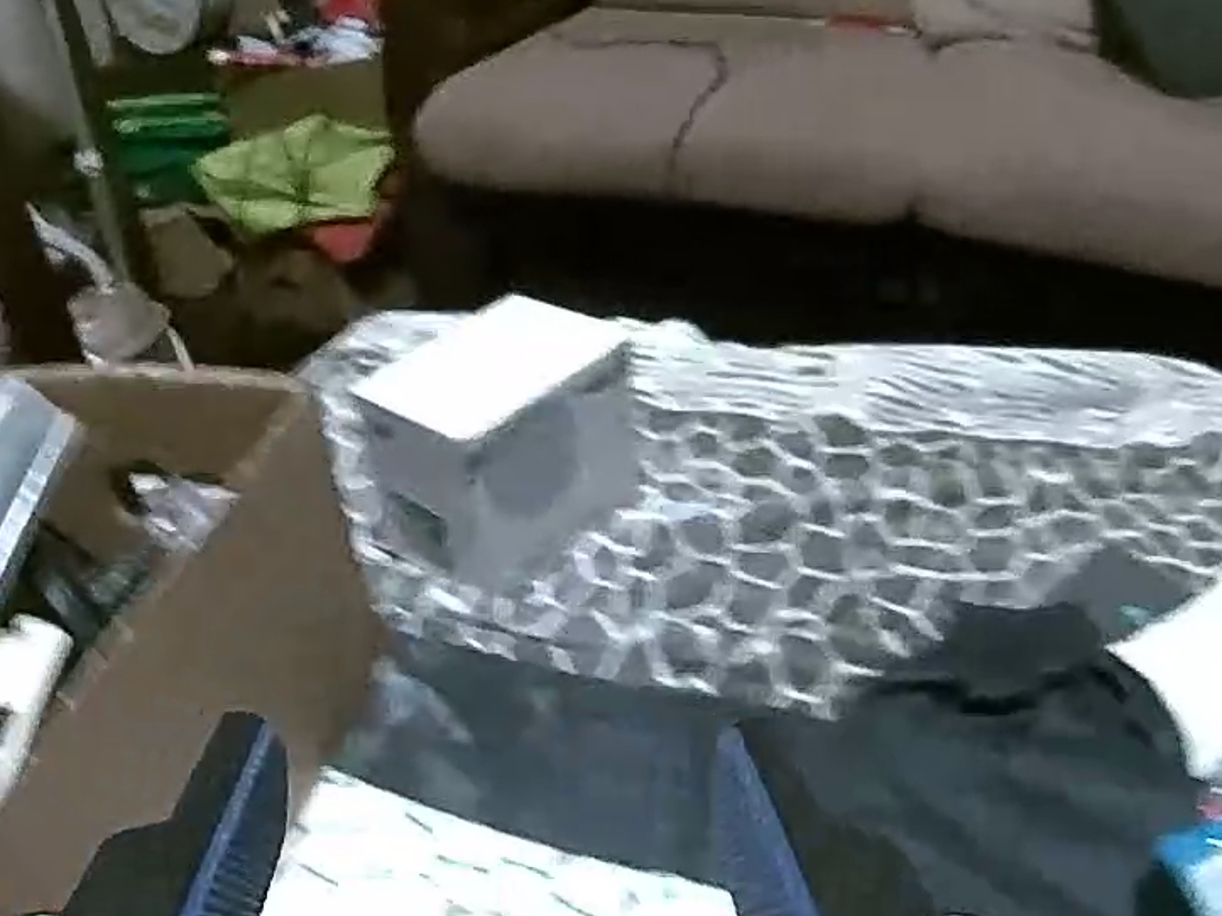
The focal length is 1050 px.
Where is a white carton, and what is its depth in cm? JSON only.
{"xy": [504, 438], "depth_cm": 46.5}
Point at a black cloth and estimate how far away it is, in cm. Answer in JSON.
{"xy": [1190, 19], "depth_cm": 101.1}
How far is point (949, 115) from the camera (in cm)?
105.8
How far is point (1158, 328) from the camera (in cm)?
97.3
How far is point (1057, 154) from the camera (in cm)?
96.7
